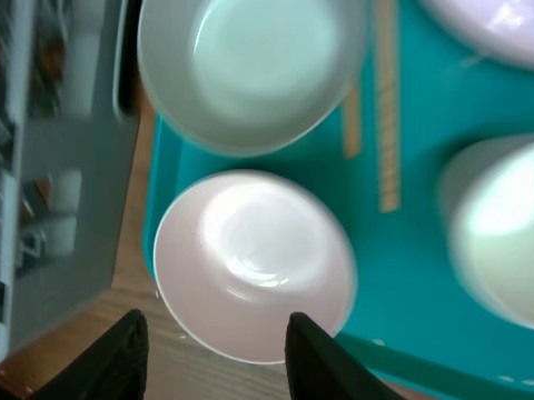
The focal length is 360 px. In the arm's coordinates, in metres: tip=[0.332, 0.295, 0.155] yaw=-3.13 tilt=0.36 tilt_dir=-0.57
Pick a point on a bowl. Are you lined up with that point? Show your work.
Bowl: at (254, 259)
Going straight down, the gripper lands at: (285, 201)
Offset right in the picture ≈ -0.021 m
Offset up in the picture ≈ -0.046 m
Picture right, in the arm's axes = (cos(yaw), sin(yaw)) = (cos(-3.13), sin(-3.13)) = (-1.000, -0.012)
Picture up, in the arm's axes = (-sin(yaw), cos(yaw)) = (0.012, -1.000)
Move = offset right × picture right + offset up × picture up = -0.021 × (-1.000, -0.012) + (-0.046) × (0.012, -1.000) = (0.020, 0.046) m
Goal = tip + move = (0.332, 0.295) + (0.020, 0.046) = (0.352, 0.341) m
Length of the move = √(0.020² + 0.046²) = 0.050 m
Lined up (within 0.02 m)? 0.050 ≥ 0.02, so no
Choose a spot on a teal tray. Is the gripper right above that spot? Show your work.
Teal tray: at (456, 353)
Going straight down, the gripper lands at: (285, 201)
Offset right in the picture ≈ 0.113 m
Offset up in the picture ≈ -0.092 m
Picture right, in the arm's axes = (cos(yaw), sin(yaw)) = (cos(-3.13), sin(-3.13)) = (-1.000, -0.012)
Picture up, in the arm's axes = (-sin(yaw), cos(yaw)) = (0.012, -1.000)
Move = offset right × picture right + offset up × picture up = 0.113 × (-1.000, -0.012) + (-0.092) × (0.012, -1.000) = (-0.114, 0.091) m
Goal = tip + move = (0.332, 0.295) + (-0.114, 0.091) = (0.218, 0.386) m
Length of the move = √((-0.114)² + 0.091²) = 0.146 m
Lined up (within 0.02 m)? 0.146 ≥ 0.02, so no
